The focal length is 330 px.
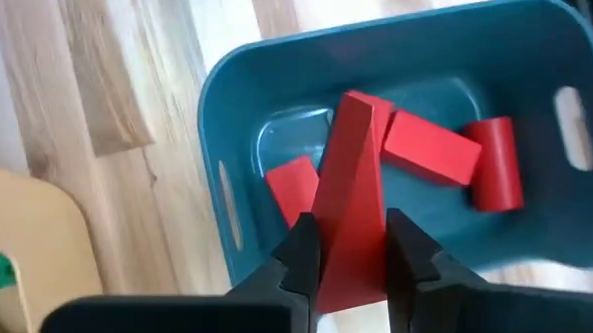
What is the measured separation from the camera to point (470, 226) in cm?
22.6

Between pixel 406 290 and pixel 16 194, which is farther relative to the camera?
pixel 16 194

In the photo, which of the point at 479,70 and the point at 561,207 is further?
the point at 479,70

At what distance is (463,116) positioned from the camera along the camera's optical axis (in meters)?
0.236

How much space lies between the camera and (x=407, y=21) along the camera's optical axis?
0.161 metres

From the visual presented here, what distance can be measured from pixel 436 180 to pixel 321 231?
0.152 m

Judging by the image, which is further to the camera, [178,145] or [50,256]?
[178,145]

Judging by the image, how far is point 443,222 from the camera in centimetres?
22.9

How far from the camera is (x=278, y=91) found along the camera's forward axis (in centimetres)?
20.6

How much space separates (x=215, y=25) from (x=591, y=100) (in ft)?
0.770

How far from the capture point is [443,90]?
0.237 meters

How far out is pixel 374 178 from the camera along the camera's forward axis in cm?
8.4

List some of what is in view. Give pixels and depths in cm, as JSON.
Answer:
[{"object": "red block", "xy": [350, 218], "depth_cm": 8.5}, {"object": "teal tray", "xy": [399, 62], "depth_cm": 20.3}]

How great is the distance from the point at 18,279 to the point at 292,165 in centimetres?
14.0

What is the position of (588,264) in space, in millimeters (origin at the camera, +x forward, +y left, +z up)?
(161, -149, -50)

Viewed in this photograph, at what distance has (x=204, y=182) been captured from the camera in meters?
0.229

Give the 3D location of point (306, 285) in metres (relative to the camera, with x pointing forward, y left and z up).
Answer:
(0.065, -0.002, -0.024)

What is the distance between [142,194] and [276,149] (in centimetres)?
9.7
